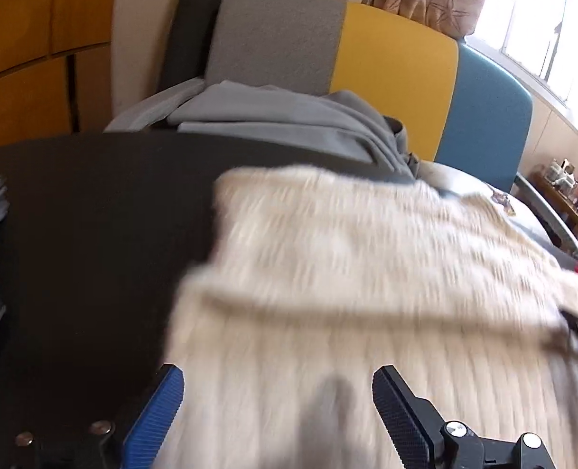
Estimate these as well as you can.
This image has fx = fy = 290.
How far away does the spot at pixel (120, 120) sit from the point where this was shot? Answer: Estimated at 46 centimetres.
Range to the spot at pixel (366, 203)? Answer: It's about 22 centimetres away.
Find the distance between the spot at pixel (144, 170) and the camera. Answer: About 28 centimetres from the camera.
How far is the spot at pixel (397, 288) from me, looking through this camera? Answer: Looks like 16 centimetres.
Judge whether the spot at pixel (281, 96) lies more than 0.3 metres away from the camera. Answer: yes
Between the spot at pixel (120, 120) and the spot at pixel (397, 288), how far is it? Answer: Around 55 centimetres.
